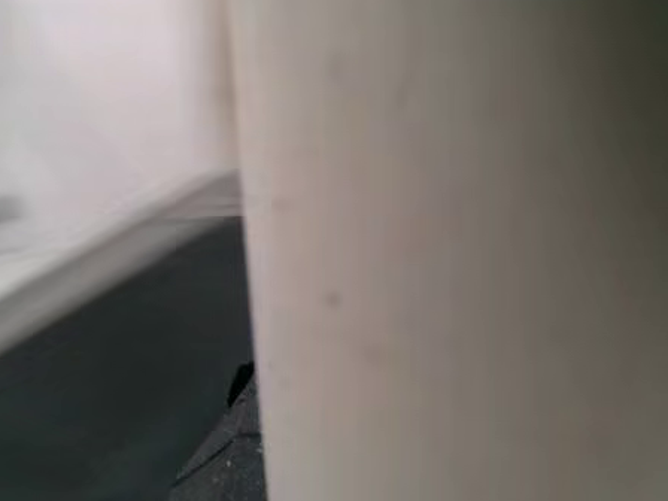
Operator: Estimate the camera's range to the surface at (583, 489). Use a full sentence.
Robot: The camera sees the surface at (583, 489) at a depth of 4.9 cm.
Operator: depth check: the surface at (209, 474) vs the surface at (606, 194), which is farther
Use a full sentence.
Robot: For the surface at (209, 474) versus the surface at (606, 194), the deeper object is the surface at (209, 474).
Operator: Where along the depth axis is the surface at (667, 181), counting from the camera? Use a full sentence.
Robot: Along the camera's viewing axis, the surface at (667, 181) is 3.8 cm out.
Operator: The surface at (659, 131) is how far from the camera? Use a full sentence.
Robot: The surface at (659, 131) lies at roughly 3.7 cm from the camera.
Operator: What's the z-distance of the surface at (373, 184) from the camera? Use a full sentence.
Robot: Relative to the camera, the surface at (373, 184) sits at a depth of 4.3 cm.
Operator: Depth estimate for the surface at (510, 32), please. Use a full sentence.
Robot: From where the picture was taken, the surface at (510, 32) is about 3.7 cm away.
Operator: How far from the surface at (510, 32) is the surface at (583, 489)? Use a full sentence.
Robot: Taking depth into account, the surface at (583, 489) and the surface at (510, 32) are 3.7 cm apart.
